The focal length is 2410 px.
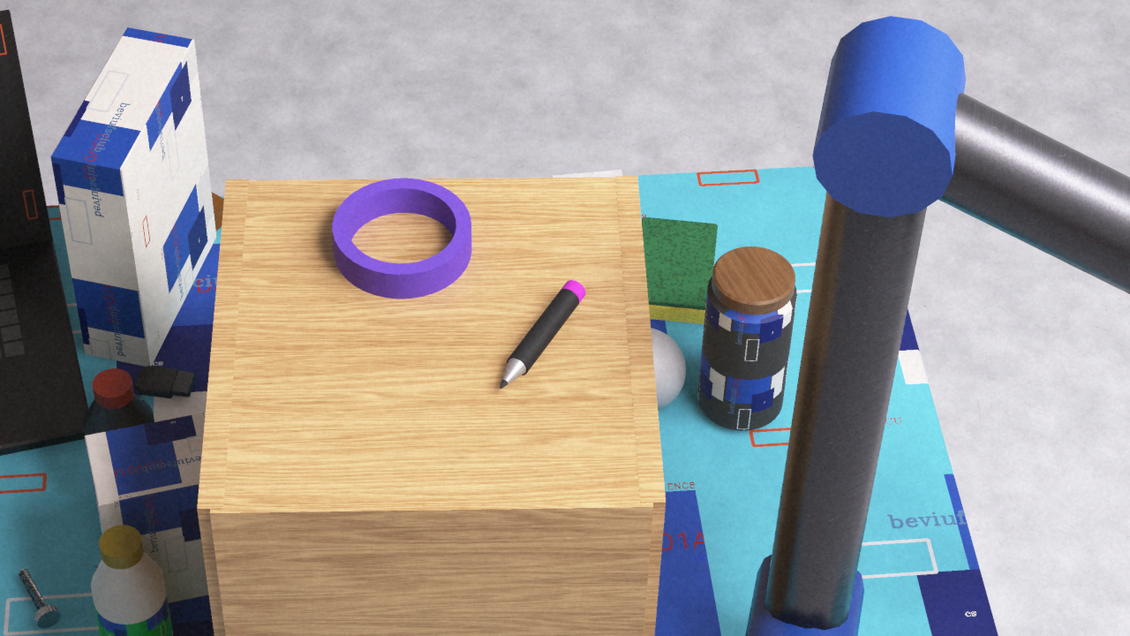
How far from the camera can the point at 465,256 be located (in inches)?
66.34

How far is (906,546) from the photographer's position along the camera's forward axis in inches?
75.68

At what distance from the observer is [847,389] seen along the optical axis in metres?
1.515

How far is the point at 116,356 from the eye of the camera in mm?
2036

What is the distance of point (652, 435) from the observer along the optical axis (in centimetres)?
159.0

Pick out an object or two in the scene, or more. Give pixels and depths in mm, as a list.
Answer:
- jar [747,337]: 1915 mm
- bottle [129,587]: 1720 mm

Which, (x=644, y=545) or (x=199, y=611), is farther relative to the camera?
(x=199, y=611)

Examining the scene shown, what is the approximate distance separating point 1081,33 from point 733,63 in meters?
0.490

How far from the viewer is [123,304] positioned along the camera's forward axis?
1986 millimetres

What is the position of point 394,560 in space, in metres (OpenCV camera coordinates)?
(-0.112, 0.159, 1.578)

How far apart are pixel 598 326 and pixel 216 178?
1507 mm

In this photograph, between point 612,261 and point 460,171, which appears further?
point 460,171

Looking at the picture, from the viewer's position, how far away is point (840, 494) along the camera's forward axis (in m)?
1.590

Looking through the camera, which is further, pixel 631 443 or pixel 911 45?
pixel 631 443

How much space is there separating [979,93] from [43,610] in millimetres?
1769

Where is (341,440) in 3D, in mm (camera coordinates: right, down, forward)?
(-147, 80, 1581)

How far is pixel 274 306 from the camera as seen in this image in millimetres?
1665

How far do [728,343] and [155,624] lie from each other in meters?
0.505
